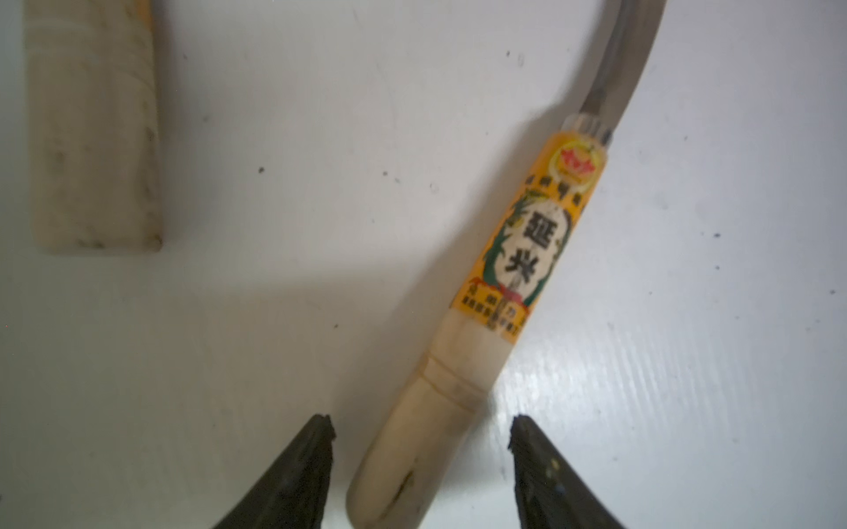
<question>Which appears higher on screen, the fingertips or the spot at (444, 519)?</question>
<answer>the fingertips</answer>
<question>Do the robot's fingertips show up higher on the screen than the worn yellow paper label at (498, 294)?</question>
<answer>no</answer>
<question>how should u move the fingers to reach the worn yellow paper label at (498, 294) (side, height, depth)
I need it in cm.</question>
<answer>2.3 centimetres to the right, 4.0 centimetres up, 1.4 centimetres forward</answer>
